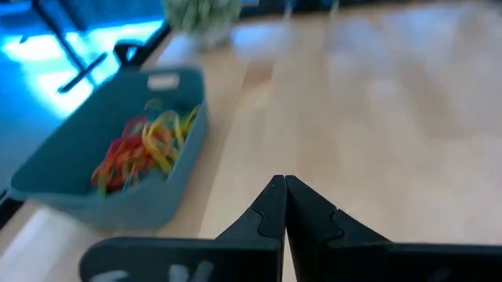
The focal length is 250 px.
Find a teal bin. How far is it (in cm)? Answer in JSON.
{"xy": [51, 180], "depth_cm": 26.1}
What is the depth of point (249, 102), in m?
0.383
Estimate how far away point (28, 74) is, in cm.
254.2
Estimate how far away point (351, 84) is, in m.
0.373
